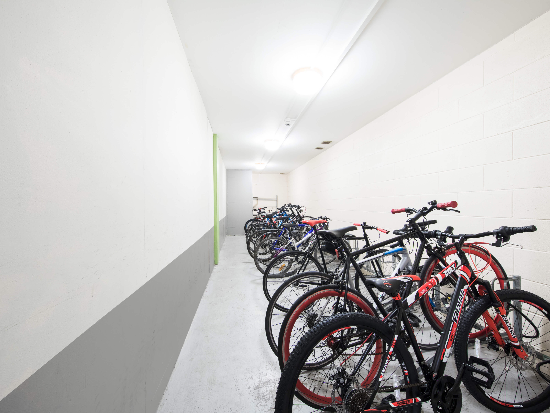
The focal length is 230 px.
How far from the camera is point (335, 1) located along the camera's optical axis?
4.72 feet

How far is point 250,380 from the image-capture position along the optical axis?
1.44 m

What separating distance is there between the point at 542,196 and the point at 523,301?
32.1 inches

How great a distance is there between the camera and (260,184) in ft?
31.1

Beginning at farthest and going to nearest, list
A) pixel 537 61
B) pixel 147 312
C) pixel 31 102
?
pixel 537 61 > pixel 147 312 > pixel 31 102

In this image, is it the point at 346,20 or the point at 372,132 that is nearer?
the point at 346,20

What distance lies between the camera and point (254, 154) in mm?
5754

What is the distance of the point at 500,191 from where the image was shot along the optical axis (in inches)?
72.9

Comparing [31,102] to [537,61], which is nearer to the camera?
[31,102]

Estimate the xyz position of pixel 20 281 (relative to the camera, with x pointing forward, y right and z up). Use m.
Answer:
(0.46, -0.52, -0.15)

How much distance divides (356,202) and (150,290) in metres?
3.52

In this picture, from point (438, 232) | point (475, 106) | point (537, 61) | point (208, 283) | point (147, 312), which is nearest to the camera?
point (147, 312)

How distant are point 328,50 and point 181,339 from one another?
2.56 m

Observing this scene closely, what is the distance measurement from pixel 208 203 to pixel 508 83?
324cm

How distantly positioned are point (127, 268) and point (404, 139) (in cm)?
316

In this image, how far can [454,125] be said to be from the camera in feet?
7.33

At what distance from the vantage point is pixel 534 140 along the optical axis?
1645 mm

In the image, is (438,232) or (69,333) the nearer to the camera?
(69,333)

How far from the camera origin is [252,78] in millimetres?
2328

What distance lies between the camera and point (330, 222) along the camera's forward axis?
494cm

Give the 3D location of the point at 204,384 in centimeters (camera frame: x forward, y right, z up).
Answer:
(141, -43, -109)

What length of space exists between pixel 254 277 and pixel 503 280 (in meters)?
2.63

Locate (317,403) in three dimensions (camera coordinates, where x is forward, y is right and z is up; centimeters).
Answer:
(116, 22, -99)
